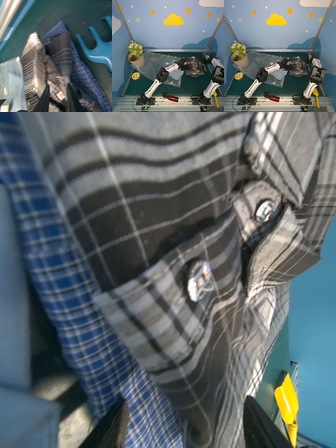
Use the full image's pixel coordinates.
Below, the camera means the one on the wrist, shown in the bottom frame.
How far left/right, up/down and in/out from the fingertips is the shiny snap @ column 265, row 211, in m? Round it. Return JSON. Use signs: + is right and up and forward. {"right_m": 0.04, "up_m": 0.07, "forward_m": 0.04}
